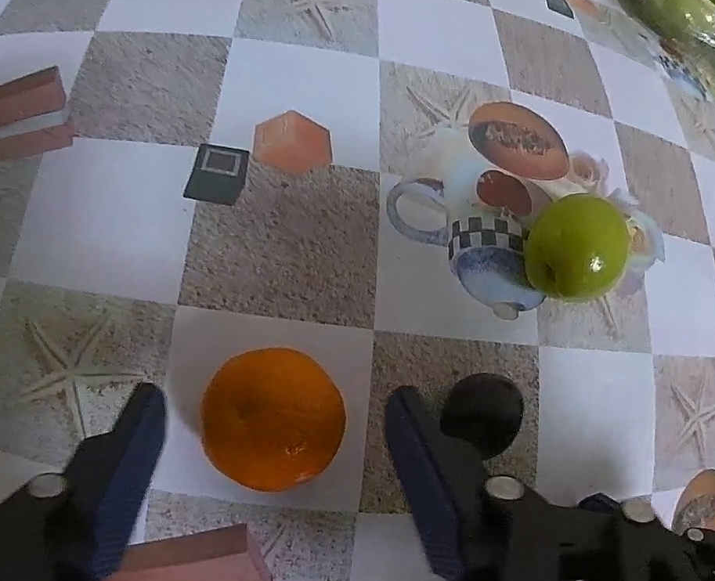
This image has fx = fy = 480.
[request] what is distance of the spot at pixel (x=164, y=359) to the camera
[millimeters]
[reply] Approximately 143 mm.
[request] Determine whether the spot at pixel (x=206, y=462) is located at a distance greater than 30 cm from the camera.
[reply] No
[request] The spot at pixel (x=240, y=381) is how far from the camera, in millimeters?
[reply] Around 118 mm.
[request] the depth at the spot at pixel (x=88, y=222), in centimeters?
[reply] 14.9 cm, roughly.
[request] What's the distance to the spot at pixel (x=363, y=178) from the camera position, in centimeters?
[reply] It's roughly 17.8 cm from the lens.
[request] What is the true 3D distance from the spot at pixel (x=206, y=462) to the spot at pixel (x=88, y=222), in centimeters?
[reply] About 9.2 cm apart.
